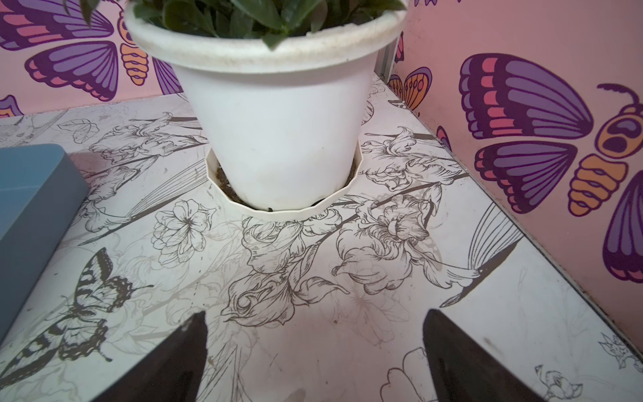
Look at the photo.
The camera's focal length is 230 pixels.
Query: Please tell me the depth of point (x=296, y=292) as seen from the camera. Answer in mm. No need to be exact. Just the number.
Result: 172
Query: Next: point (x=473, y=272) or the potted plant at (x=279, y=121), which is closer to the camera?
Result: potted plant at (x=279, y=121)
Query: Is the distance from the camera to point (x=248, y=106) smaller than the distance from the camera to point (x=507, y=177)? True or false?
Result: true
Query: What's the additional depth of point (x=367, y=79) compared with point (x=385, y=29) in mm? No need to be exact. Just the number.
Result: 34
